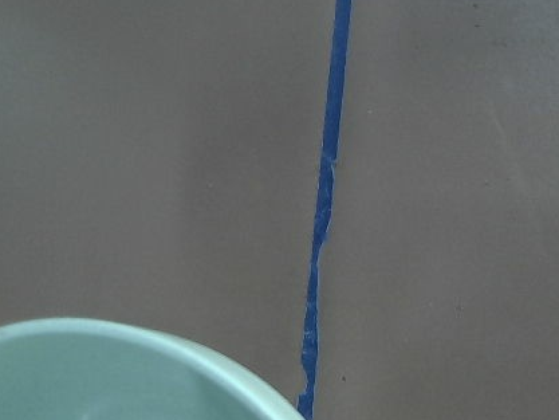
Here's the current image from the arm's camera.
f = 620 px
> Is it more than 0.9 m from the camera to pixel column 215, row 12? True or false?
false
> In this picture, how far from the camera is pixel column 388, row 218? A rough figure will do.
around 0.34 m
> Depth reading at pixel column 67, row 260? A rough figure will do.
around 0.42 m
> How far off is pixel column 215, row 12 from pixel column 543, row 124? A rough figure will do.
around 0.21 m
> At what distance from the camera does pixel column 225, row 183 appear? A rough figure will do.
around 0.38 m
